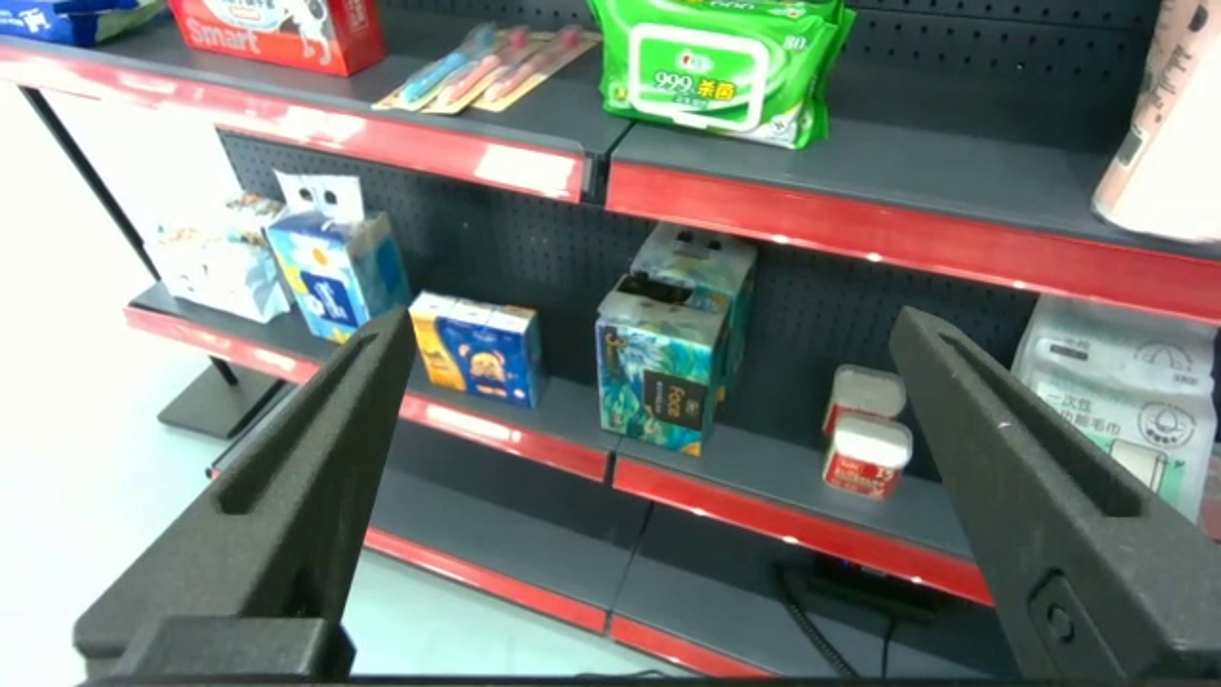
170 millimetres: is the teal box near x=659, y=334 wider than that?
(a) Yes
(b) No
(b)
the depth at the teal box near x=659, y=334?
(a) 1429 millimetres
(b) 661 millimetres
(b)
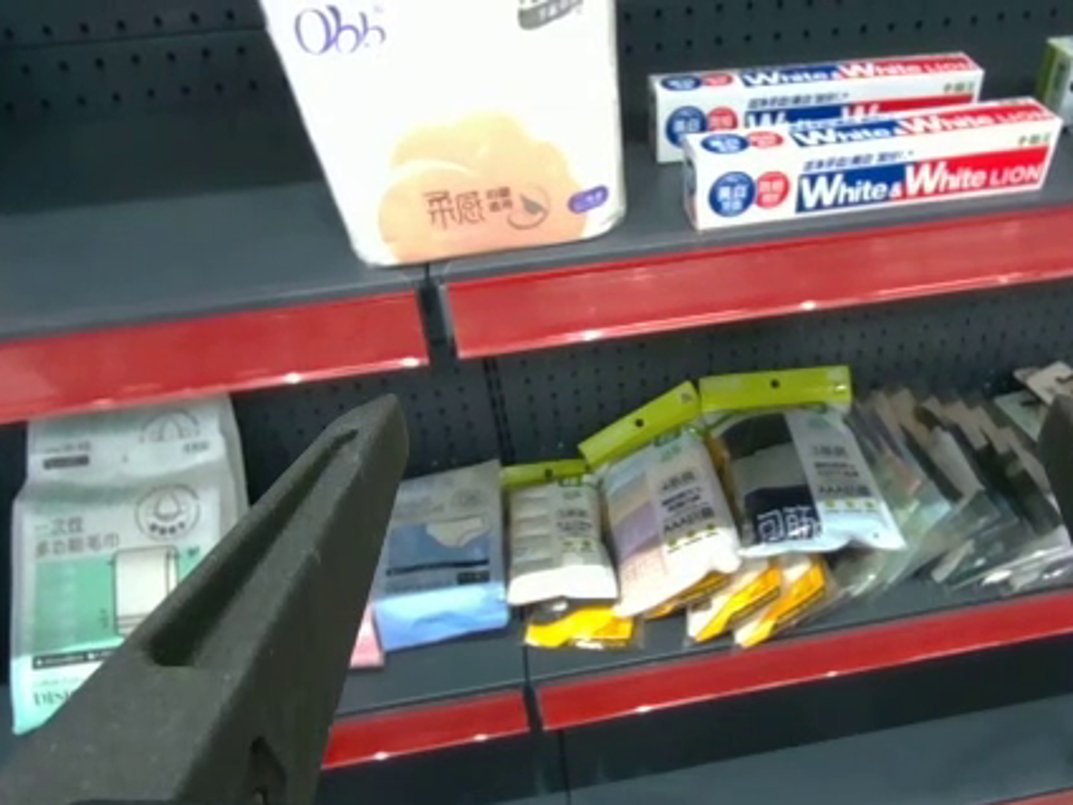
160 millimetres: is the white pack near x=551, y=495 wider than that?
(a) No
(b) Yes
(a)
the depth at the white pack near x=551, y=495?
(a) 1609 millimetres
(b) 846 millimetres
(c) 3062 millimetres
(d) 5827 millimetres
(b)
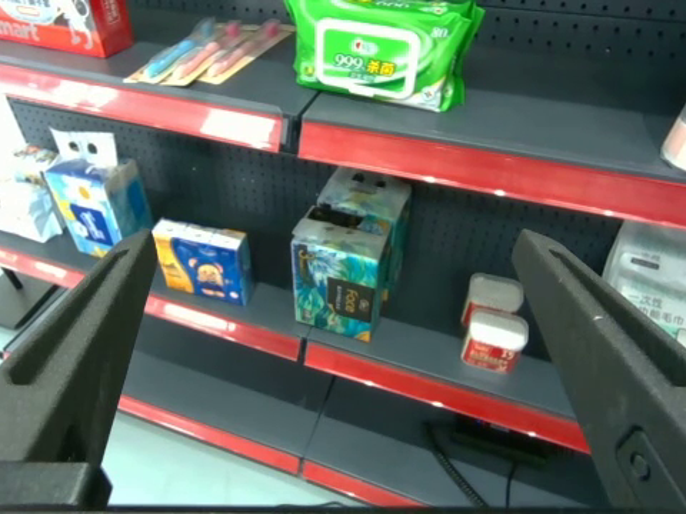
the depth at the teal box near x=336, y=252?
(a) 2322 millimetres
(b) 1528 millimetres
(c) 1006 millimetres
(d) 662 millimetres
(d)
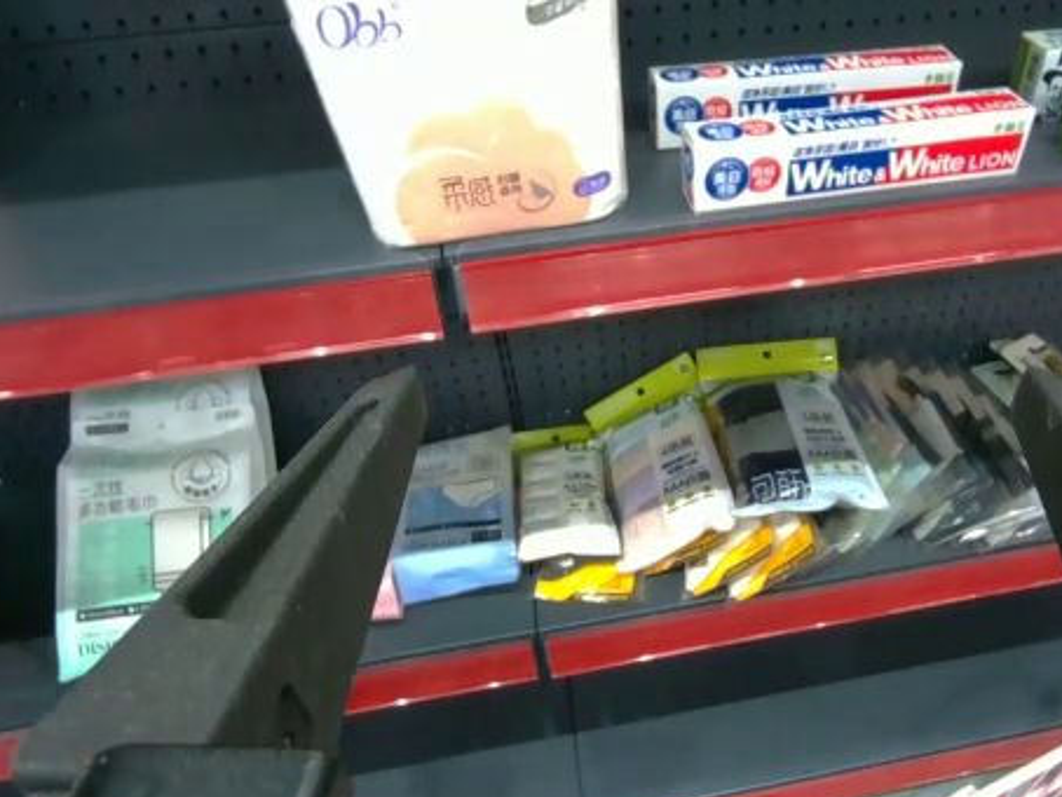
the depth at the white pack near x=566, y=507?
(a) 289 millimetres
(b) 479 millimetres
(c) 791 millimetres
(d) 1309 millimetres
(c)
